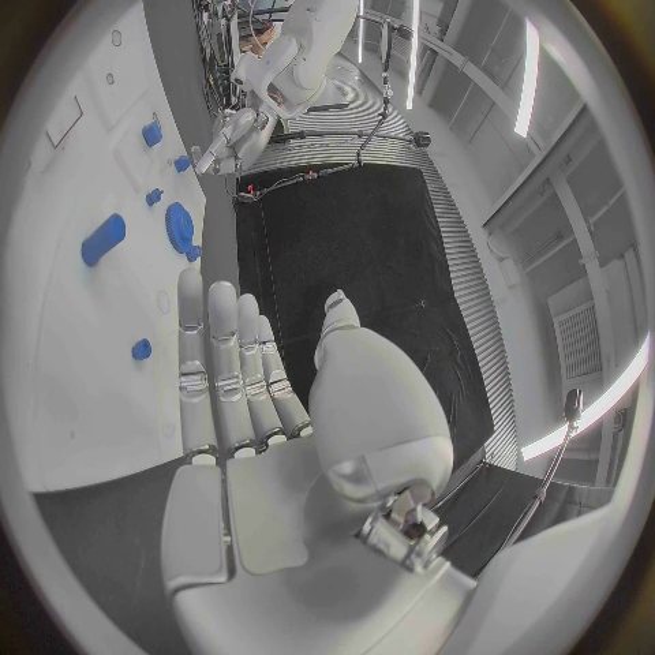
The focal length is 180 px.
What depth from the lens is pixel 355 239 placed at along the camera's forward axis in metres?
1.001

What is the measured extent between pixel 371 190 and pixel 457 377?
1140mm

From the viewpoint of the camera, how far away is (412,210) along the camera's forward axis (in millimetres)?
1098

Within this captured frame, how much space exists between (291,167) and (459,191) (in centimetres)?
171.3

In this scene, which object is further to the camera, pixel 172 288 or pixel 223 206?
pixel 223 206

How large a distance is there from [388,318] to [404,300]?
0.152 metres

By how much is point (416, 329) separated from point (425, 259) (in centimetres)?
39.8

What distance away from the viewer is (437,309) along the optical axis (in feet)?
3.539

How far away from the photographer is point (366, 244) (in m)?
1.012

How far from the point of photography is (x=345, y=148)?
1.053 metres

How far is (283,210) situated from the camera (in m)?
0.928

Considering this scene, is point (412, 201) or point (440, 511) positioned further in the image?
point (412, 201)

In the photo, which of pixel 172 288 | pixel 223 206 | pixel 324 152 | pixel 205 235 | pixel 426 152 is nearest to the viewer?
pixel 172 288

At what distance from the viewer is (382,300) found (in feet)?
3.304

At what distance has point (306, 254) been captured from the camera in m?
0.942

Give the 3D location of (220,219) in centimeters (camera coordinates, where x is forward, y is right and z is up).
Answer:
(43.4, -28.1, 24.0)

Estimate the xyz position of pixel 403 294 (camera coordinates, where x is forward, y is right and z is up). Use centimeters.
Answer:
(103.8, 49.1, 15.8)

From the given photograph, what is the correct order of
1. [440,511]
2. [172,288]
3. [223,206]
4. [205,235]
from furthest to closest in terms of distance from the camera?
[440,511]
[223,206]
[205,235]
[172,288]

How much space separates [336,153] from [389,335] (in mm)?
1023

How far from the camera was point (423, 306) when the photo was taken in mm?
1058

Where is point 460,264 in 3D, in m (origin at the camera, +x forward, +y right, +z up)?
(1.204, 1.120, 0.406)

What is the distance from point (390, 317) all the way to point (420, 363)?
294 mm

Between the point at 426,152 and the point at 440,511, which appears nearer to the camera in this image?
the point at 440,511
